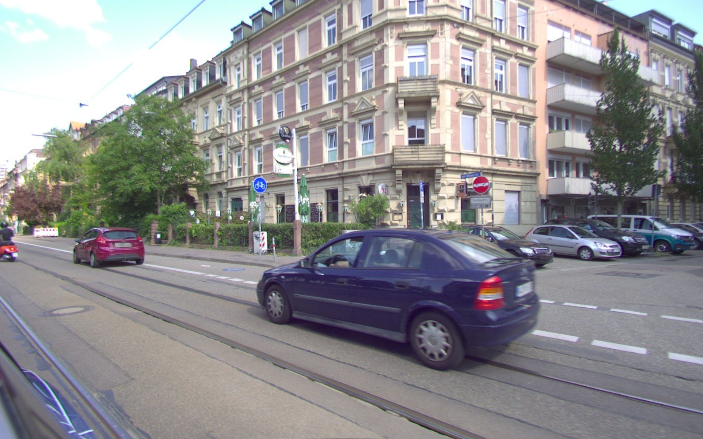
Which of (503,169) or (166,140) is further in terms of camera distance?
(166,140)

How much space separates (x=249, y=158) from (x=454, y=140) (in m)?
16.3

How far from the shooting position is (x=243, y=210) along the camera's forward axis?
29.1 metres

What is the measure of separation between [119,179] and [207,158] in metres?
8.70

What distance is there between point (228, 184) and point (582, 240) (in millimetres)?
25329

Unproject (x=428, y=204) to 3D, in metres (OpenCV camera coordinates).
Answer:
(4.43, -0.70, 19.63)

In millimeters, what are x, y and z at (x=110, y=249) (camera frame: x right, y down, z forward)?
(-7921, 1010, 12249)

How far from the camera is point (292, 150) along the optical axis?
16.5 meters

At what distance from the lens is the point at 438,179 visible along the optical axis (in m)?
18.8

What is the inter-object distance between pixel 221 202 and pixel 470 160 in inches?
847

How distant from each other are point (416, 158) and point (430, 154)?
71cm

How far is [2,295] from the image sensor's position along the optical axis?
25.2 feet

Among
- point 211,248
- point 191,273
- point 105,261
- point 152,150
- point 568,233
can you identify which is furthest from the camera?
point 152,150

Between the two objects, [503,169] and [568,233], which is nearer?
[568,233]

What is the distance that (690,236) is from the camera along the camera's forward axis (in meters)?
17.8

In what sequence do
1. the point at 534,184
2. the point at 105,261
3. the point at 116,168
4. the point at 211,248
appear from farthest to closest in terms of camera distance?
1. the point at 116,168
2. the point at 534,184
3. the point at 211,248
4. the point at 105,261

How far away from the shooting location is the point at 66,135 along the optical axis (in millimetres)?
46423

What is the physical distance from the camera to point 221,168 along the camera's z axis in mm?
32051

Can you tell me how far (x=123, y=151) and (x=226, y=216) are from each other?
876cm

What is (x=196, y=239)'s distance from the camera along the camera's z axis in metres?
22.8

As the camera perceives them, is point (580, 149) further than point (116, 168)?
No

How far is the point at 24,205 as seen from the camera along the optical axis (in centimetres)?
5609

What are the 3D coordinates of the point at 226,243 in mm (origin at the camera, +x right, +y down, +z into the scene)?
(-6537, 1337, 20027)
